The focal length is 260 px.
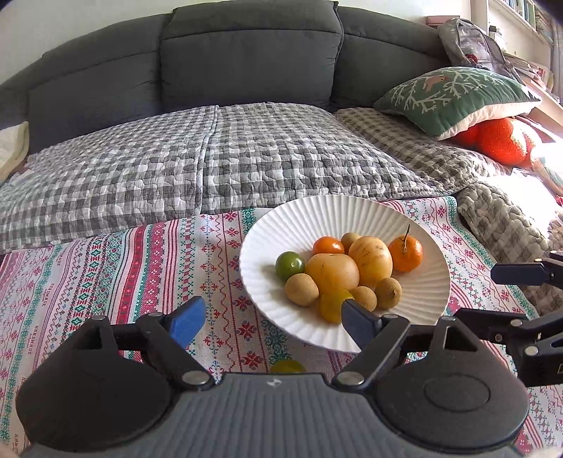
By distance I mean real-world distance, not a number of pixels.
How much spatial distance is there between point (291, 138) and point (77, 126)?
748mm

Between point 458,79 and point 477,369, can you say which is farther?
point 458,79

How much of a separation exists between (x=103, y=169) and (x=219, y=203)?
21.8 cm

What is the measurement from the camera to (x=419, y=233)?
0.27 meters

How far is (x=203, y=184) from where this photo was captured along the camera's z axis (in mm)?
353

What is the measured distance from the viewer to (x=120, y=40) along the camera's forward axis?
0.59 m

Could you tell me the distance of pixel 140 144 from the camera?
0.44 meters

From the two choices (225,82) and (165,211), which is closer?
(165,211)

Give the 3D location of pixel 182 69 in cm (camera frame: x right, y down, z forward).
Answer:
(-28.4, -53.4, 65.6)

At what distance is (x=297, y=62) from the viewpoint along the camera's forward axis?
66.3cm

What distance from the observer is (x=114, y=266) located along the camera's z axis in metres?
0.28

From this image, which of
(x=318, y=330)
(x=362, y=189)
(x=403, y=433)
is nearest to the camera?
(x=403, y=433)

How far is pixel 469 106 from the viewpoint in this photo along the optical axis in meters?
0.37

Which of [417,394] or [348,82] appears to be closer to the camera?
[417,394]

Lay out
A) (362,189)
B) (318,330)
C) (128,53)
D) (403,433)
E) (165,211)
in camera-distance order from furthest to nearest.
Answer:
(128,53), (362,189), (165,211), (318,330), (403,433)

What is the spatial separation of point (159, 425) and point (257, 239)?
0.763ft

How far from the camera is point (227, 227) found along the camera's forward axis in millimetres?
332

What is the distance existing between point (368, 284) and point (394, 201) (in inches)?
6.94

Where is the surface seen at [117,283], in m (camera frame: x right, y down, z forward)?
(-0.177, 0.047, 0.257)

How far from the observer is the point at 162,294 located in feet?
0.83

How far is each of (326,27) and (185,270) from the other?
32.71 inches

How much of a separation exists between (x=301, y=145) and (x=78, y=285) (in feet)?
1.27

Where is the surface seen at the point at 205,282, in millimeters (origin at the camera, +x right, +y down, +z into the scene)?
(-69, 42, 257)
